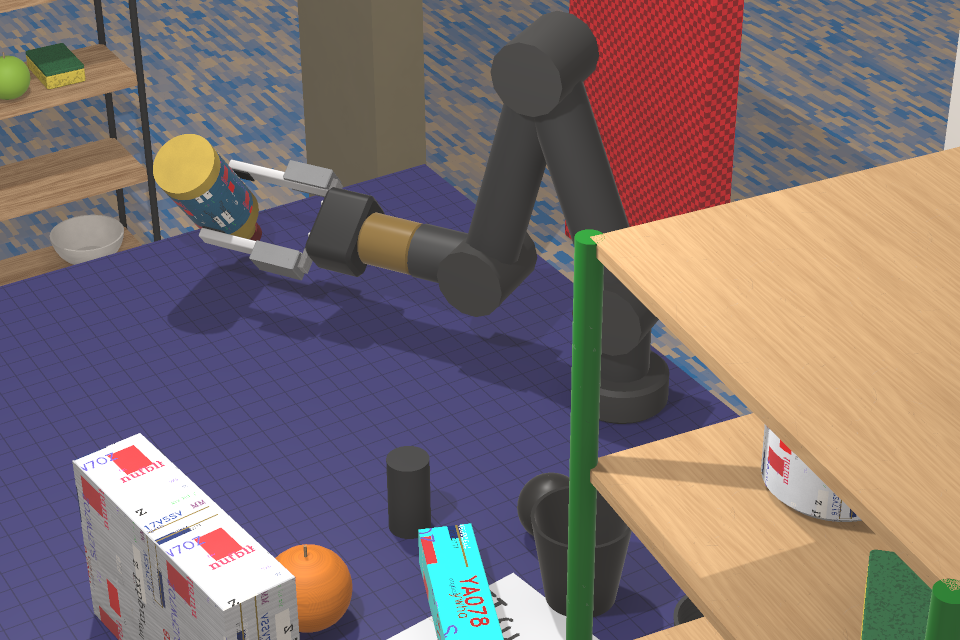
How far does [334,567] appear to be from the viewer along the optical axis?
5.103 feet

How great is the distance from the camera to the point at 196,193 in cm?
188.6

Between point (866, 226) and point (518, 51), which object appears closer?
point (866, 226)

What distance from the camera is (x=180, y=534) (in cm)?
144.0

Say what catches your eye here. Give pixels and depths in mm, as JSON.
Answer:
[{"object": "bottle", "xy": [206, 187], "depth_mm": 1888}, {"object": "box", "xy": [173, 555], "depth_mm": 1420}]

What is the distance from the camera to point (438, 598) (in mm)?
1556

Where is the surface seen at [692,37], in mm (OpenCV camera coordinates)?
(302, -401, 2868)

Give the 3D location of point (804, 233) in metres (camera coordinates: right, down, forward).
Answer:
(0.183, -0.049, 1.139)

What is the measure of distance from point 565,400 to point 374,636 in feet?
1.18

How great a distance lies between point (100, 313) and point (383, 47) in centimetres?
78.0

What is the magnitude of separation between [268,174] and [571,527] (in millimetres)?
802

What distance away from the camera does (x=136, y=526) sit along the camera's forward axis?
145.2 centimetres

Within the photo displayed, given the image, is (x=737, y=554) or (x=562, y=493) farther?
(x=562, y=493)

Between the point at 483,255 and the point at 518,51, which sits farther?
the point at 483,255

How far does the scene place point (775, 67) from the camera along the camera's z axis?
3.90 m

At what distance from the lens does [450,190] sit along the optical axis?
2.18 meters

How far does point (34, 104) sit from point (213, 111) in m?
0.76

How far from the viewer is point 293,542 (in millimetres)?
1673
